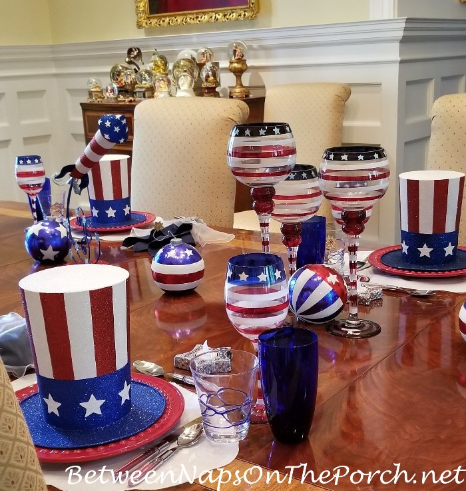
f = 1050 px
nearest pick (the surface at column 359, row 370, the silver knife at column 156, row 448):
The silver knife at column 156, row 448
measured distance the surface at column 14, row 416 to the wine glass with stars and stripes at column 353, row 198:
0.80 m
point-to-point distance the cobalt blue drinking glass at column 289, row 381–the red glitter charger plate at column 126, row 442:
0.24 m
